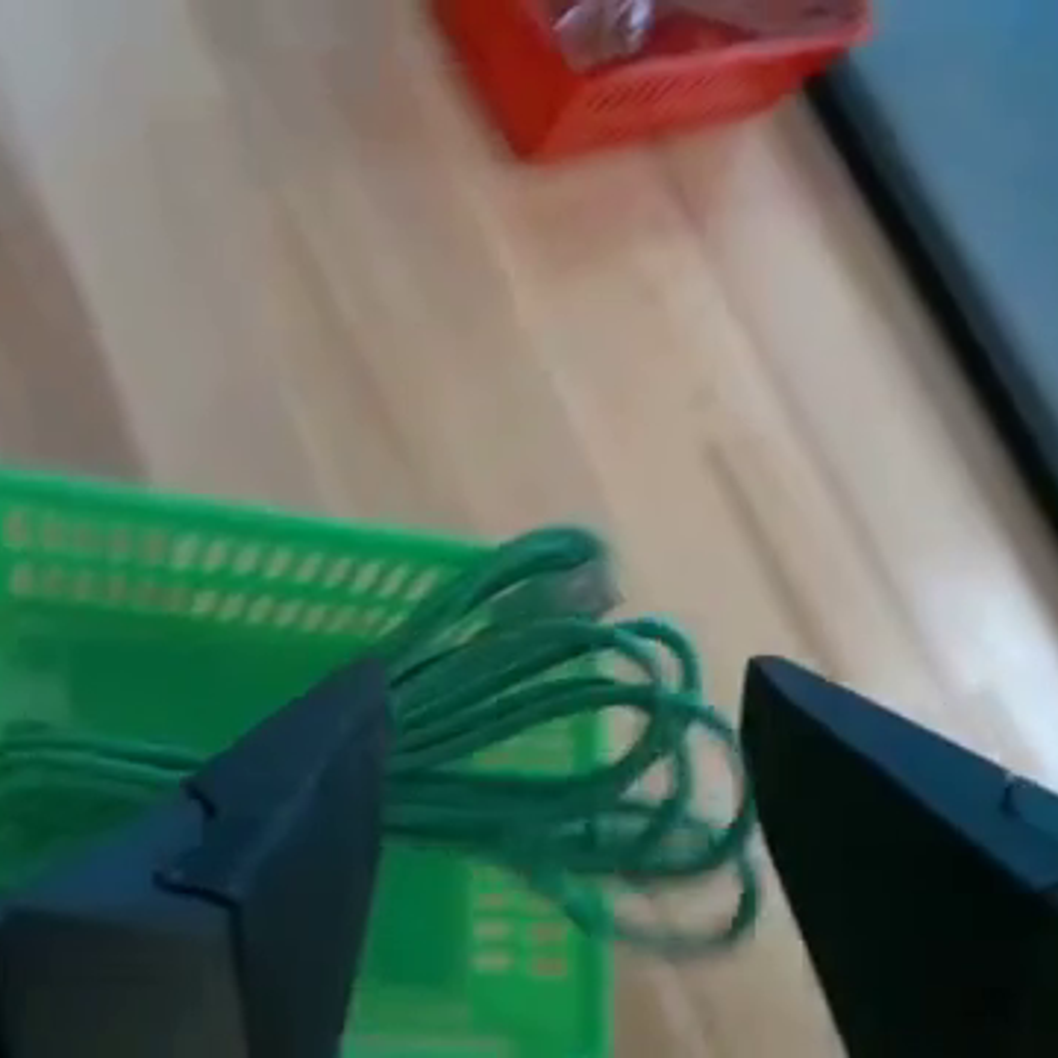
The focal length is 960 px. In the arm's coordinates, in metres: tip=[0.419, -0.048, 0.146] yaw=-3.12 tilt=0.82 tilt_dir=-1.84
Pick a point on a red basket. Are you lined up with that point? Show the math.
Red basket: at (712, 74)
Spot straight below the gripper: (354, 837)
Error right in the picture ≈ 0.105 m
Error up in the picture ≈ 0.260 m
Picture right, in the arm's axes = (cos(yaw), sin(yaw)) = (cos(-3.12), sin(-3.12)) = (-1.000, -0.022)
Picture up, in the arm's axes = (-sin(yaw), cos(yaw)) = (0.022, -1.000)
Move = error right * picture right + error up * picture up = 0.105 * (-1.000, -0.022) + 0.260 * (0.022, -1.000) = (-0.099, -0.262) m
Goal = tip + move = (0.419, -0.048) + (-0.099, -0.262) = (0.320, -0.310) m
Length of the move = sqrt((-0.099)^2 + (-0.262)^2) = 0.280 m
Lined up (within 0.02 m)? 0.280 >= 0.02, so no
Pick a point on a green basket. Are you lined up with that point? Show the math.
Green basket: at (104, 606)
Spot straight below the gripper: (354, 837)
Error right in the picture ≈ -0.068 m
Error up in the picture ≈ 0.049 m
Picture right, in the arm's axes = (cos(yaw), sin(yaw)) = (cos(-3.12), sin(-3.12)) = (-1.000, -0.022)
Picture up, in the arm's axes = (-sin(yaw), cos(yaw)) = (0.022, -1.000)
Move = error right * picture right + error up * picture up = -0.068 * (-1.000, -0.022) + 0.049 * (0.022, -1.000) = (0.069, -0.048) m
Goal = tip + move = (0.419, -0.048) + (0.069, -0.048) = (0.488, -0.096) m
Length of the move = sqrt(0.069^2 + (-0.048)^2) = 0.084 m
Lined up (within 0.02 m)? 0.084 >= 0.02, so no
